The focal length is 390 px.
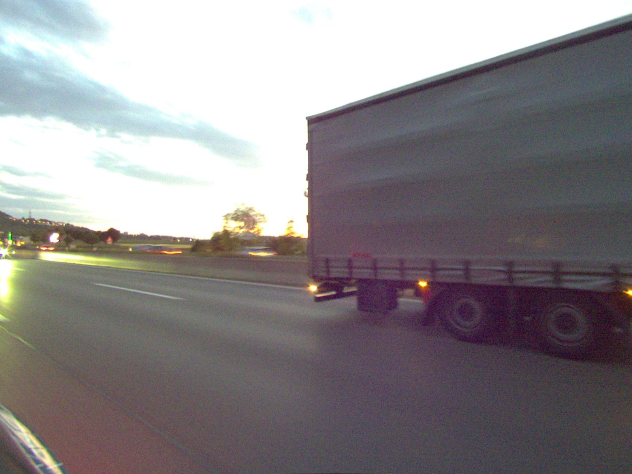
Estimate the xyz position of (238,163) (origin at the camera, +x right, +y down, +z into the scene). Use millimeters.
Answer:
(-1792, -1661, 9239)

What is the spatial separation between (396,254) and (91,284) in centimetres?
1311

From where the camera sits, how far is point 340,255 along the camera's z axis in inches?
284

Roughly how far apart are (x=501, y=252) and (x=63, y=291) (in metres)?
13.1

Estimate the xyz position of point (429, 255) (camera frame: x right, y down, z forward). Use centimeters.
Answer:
(176, 28, 598)

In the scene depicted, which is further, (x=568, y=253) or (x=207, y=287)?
(x=207, y=287)

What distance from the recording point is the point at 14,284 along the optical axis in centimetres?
1537

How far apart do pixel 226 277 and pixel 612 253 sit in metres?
14.0

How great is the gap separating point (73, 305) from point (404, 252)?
829 centimetres

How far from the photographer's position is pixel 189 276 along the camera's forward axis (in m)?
18.2

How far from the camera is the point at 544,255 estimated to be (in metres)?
4.89

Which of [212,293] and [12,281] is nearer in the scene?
[212,293]

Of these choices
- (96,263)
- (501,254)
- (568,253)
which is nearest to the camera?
(568,253)

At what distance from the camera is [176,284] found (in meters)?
14.9

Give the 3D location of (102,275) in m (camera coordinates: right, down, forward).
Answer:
(-10.18, 1.79, 19.37)

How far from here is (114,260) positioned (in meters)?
25.3

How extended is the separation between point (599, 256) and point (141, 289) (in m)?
12.7

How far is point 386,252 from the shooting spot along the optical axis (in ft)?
21.5

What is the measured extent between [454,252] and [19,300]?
37.2 ft

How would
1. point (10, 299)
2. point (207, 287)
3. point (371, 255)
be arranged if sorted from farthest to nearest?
1. point (207, 287)
2. point (10, 299)
3. point (371, 255)

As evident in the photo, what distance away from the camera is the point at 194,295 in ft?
37.5

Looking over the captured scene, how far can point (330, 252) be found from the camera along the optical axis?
744 cm

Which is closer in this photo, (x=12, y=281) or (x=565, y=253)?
(x=565, y=253)
